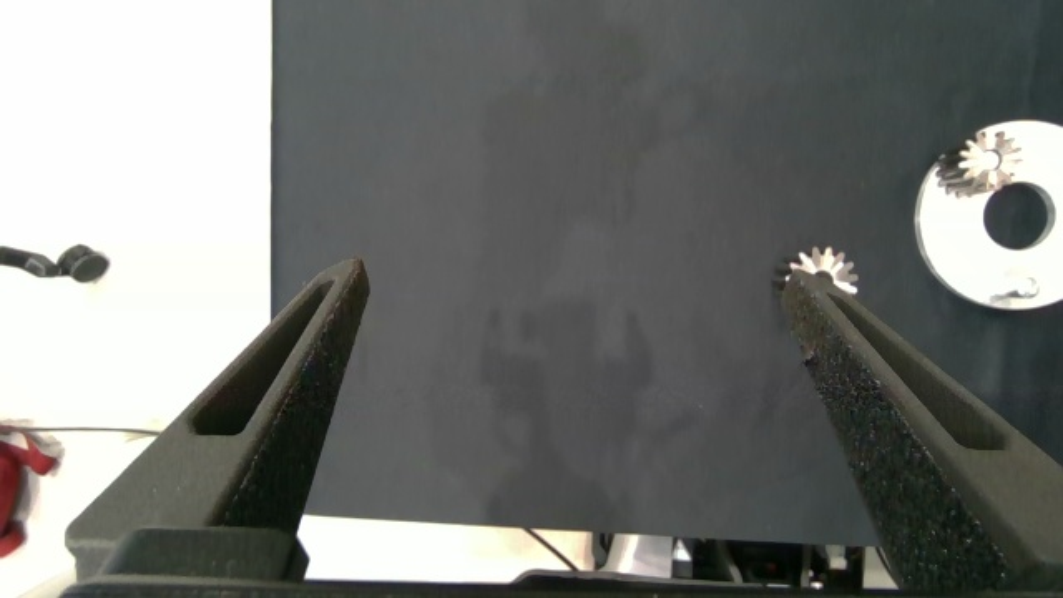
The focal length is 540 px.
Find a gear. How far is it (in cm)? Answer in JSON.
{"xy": [975, 168], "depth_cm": 37.8}
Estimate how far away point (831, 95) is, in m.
0.416
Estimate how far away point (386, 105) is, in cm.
43.9
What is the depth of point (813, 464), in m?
0.427
